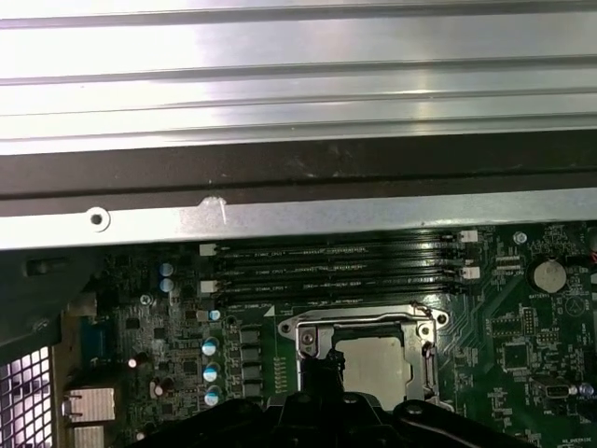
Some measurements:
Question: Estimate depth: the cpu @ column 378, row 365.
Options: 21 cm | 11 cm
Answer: 21 cm

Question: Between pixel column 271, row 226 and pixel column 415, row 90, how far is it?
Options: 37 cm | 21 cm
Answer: 21 cm

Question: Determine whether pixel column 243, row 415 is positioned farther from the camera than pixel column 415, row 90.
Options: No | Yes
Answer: No

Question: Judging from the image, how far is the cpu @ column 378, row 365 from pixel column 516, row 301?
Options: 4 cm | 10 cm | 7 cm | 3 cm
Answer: 10 cm

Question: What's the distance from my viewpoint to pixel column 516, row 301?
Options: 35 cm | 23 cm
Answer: 23 cm

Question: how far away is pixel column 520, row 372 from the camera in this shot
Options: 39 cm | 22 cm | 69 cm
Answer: 22 cm

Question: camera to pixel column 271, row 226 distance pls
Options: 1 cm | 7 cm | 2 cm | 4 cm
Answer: 7 cm

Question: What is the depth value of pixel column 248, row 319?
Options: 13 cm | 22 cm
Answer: 22 cm

